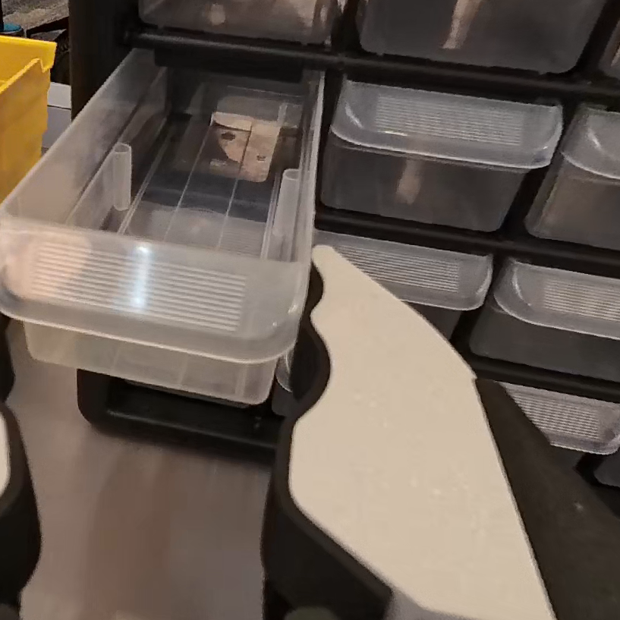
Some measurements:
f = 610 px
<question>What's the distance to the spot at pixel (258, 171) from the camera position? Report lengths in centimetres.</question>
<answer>17.0 cm</answer>
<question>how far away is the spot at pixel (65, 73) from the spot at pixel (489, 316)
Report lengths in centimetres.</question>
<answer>204.9 cm</answer>
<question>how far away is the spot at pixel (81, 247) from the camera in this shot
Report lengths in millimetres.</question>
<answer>98 mm</answer>
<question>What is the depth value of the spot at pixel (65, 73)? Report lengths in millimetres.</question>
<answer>1891 mm</answer>
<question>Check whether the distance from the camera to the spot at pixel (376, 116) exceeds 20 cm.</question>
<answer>no</answer>
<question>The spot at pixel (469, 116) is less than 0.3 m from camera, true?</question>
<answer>yes</answer>
